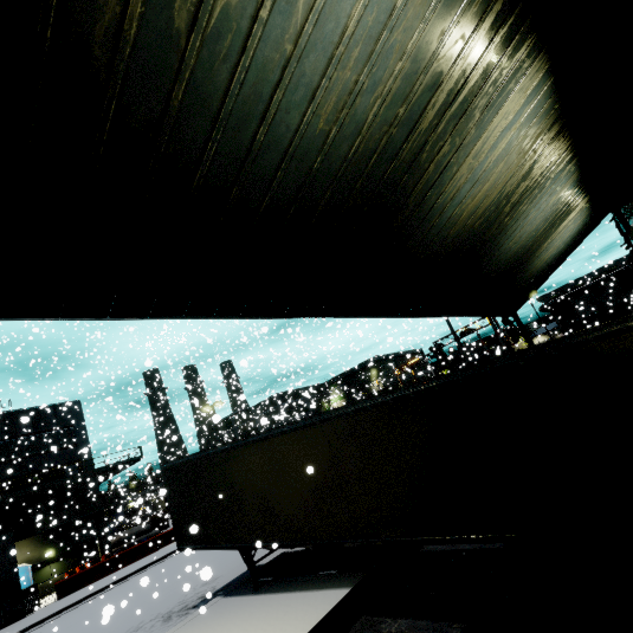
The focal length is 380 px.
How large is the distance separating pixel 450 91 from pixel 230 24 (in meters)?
3.51

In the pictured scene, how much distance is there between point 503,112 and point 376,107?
323cm

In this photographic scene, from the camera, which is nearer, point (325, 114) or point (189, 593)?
point (325, 114)

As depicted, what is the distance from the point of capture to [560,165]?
9.97 meters

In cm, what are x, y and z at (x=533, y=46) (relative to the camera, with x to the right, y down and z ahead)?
(329, -409, 598)

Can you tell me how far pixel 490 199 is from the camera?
8.69m

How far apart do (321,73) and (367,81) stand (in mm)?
704

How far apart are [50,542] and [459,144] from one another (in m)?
39.5

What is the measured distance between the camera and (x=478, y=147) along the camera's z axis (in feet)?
22.7

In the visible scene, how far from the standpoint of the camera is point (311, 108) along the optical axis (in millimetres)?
4222

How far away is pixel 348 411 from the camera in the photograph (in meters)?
7.97

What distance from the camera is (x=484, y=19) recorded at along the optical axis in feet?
16.3

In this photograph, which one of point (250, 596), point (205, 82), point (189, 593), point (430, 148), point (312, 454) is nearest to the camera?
point (205, 82)

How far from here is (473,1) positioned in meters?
4.68

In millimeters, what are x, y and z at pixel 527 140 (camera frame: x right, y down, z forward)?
(4274, -3560, 7900)

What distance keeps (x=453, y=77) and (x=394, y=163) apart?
129cm

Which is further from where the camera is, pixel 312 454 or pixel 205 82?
pixel 312 454

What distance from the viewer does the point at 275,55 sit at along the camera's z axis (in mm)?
3607

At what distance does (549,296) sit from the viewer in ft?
195

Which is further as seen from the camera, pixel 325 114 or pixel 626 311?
pixel 626 311

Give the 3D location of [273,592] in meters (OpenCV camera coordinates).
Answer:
(-1.11, 7.13, 9.47)

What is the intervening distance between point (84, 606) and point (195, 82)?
25758 millimetres

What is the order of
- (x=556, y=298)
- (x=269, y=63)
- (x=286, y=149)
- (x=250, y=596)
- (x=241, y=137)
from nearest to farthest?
1. (x=269, y=63)
2. (x=241, y=137)
3. (x=286, y=149)
4. (x=250, y=596)
5. (x=556, y=298)
